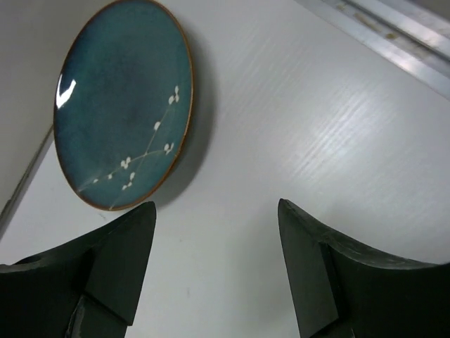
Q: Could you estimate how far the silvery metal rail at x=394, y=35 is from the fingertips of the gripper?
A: That's about 16.5 cm.
